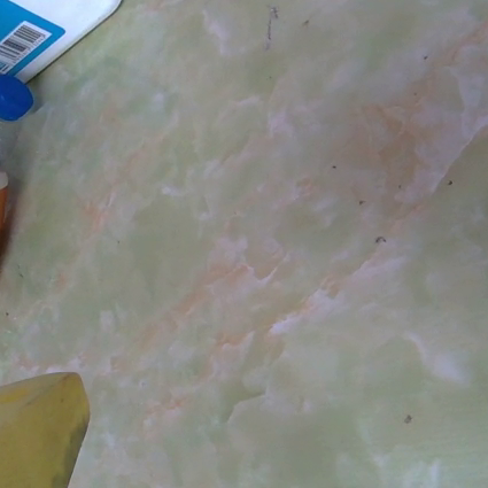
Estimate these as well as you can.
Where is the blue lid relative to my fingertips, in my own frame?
21.3 centimeters left, 1.4 centimeters up and 25.9 centimeters forward
